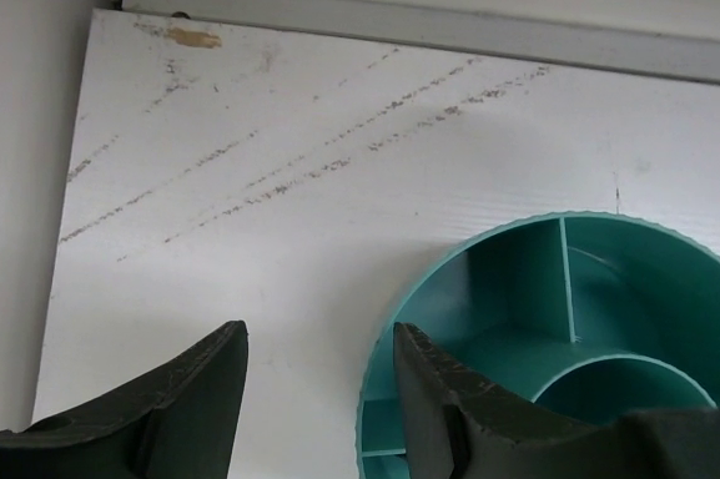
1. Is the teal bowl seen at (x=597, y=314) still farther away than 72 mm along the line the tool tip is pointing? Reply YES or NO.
NO
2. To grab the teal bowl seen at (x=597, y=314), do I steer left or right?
right
